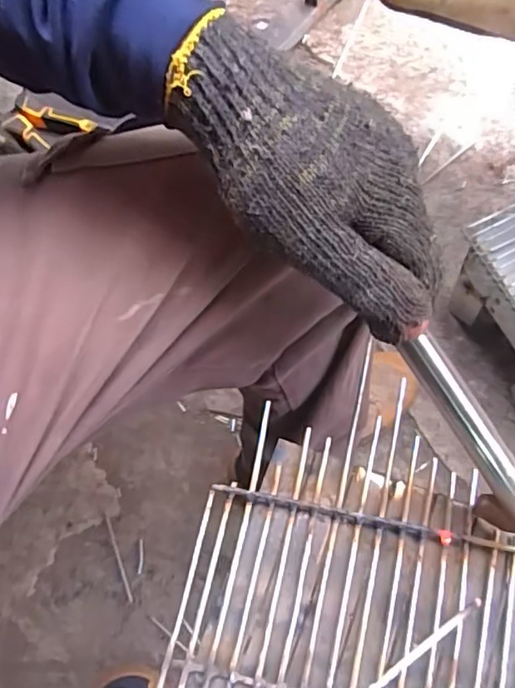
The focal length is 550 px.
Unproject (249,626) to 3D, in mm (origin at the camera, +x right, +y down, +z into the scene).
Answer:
(-2, 159, 304)

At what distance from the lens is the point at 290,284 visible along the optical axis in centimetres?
32.7

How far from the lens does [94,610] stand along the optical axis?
0.688 metres

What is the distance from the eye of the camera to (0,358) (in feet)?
1.044

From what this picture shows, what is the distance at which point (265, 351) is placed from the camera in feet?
1.152

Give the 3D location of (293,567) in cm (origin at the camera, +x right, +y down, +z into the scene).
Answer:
(2.3, 13.0, 31.1)

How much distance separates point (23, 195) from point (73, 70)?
114 mm

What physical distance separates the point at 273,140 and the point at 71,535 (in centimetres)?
64.4

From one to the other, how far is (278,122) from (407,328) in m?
0.101

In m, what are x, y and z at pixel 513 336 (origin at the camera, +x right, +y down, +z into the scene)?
(0.315, -0.007, 0.633)

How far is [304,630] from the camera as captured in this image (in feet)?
0.975

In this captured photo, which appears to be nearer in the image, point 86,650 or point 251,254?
point 251,254

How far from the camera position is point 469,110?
89.5 cm

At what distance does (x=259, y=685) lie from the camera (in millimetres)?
286

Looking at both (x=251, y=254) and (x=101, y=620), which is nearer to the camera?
(x=251, y=254)

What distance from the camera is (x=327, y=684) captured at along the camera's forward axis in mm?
281

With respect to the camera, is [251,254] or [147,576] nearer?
[251,254]

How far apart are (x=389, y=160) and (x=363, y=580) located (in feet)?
0.738

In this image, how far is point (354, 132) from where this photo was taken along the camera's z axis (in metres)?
0.226

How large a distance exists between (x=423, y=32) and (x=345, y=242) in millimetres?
904

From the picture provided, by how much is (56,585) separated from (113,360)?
510mm
